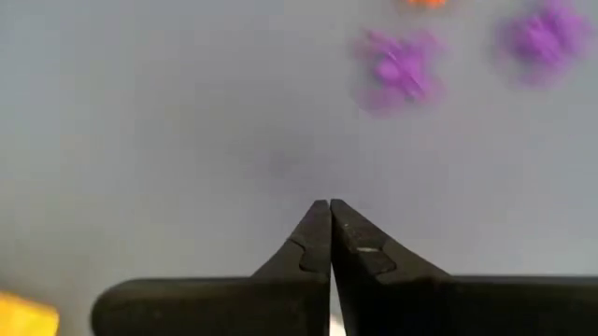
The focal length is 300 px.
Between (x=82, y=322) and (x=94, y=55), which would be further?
(x=82, y=322)

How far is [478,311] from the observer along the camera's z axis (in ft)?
0.115

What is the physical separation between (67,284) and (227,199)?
8.1 cm

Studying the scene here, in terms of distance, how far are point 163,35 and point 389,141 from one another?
91 millimetres

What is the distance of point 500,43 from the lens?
0.109 meters

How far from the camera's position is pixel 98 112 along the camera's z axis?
0.113m

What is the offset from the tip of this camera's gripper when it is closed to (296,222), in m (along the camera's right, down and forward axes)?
(-0.011, 0.004, 0.015)

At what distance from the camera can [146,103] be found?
0.112 m

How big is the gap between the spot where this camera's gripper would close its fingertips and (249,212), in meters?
0.033

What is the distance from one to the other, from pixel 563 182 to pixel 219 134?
13.8 cm

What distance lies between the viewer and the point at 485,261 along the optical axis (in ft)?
0.423

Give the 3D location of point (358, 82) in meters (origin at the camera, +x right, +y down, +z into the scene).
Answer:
(0.022, -0.031, 0.111)

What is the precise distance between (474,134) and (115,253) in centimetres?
15.3

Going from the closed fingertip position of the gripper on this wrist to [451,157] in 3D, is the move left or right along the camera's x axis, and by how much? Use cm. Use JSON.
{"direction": "right", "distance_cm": 4.9}

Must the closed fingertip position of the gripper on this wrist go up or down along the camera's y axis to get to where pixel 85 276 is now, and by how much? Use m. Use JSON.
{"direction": "down", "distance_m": 0.028}

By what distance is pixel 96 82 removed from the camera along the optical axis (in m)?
0.111

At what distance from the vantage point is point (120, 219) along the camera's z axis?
12.3 centimetres

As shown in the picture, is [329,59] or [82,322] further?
[82,322]

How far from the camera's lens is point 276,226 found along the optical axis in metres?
0.124

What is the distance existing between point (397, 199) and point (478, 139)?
0.038 metres

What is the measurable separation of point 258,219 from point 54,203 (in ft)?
0.270

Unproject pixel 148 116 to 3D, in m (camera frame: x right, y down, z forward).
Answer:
(-0.056, -0.020, 0.114)

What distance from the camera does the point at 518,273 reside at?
131 millimetres

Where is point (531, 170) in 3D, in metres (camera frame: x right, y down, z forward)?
(0.093, 0.001, 0.120)
